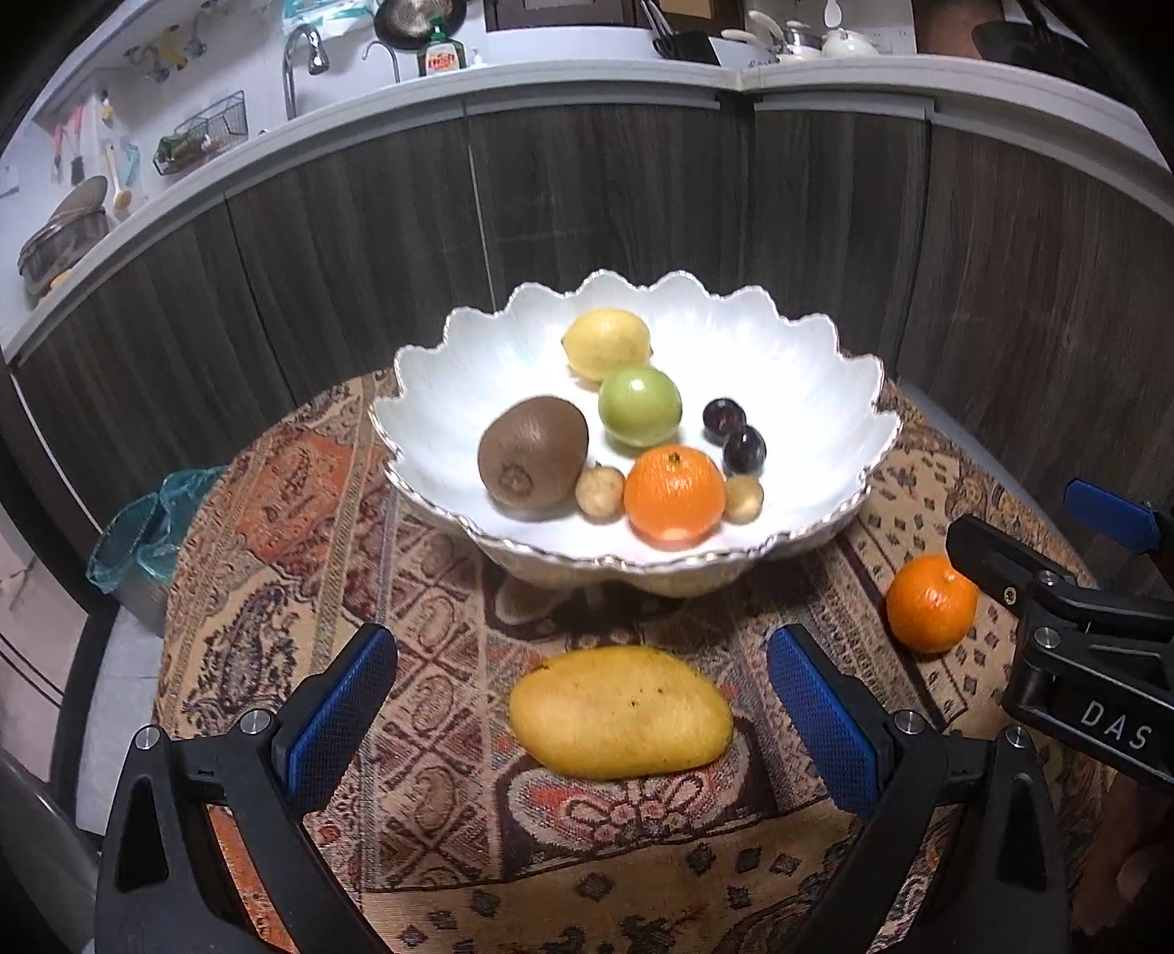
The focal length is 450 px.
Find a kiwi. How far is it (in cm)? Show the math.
Location: (532, 452)
Endpoints: (520, 509), (543, 396)
Size in pixels = √((543 - 520)² + (509 - 396)²) = 115 px
Physical size ≈ 5.7 cm
Depth = focal length · physical size / size in pixels = 450 · 5.7 / 115 = 22.3 cm
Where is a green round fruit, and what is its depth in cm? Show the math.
Location: (637, 398)
Endpoints: (601, 419), (679, 393)
Size in pixels = √((679 - 601)² + (419 - 393)²) = 82 px
Physical size ≈ 4.5 cm
Depth = focal length · physical size / size in pixels = 450 · 4.5 / 82 = 24.7 cm
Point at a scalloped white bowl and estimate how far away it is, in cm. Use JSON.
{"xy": [808, 398], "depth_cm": 25.3}
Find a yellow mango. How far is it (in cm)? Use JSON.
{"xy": [605, 713], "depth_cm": 13.0}
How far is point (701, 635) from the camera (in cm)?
18.2
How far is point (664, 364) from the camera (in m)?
0.325
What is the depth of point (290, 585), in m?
0.209
